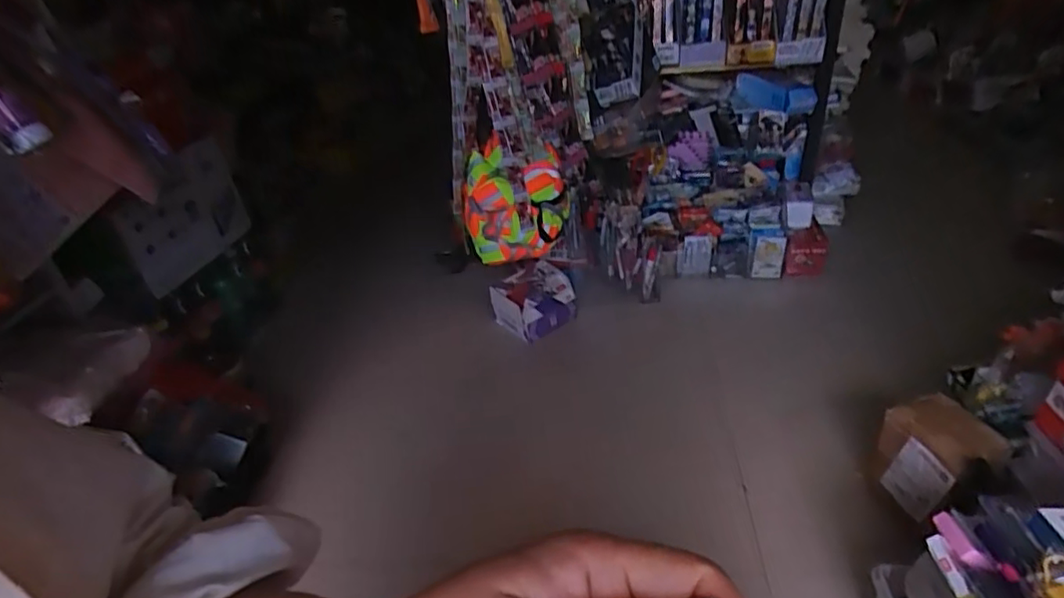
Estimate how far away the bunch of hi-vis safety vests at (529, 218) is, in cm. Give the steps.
Endpoints: (496, 131), (496, 265)
True size ≈ 28.3 cm
Size in pixels = 265 - 131 = 134 px
Focal length ≈ 590 px
Distance = focal length · true size / size in pixels = 590 · 28.3 / 134 = 124.6 cm
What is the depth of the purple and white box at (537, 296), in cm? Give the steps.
Endpoints: (497, 323), (567, 276)
True size ≈ 19.0 cm
Size in pixels = √((567 - 497)² + (323 - 276)²) = 84 px
Distance = focal length · true size / size in pixels = 590 · 19.0 / 84 = 133.5 cm
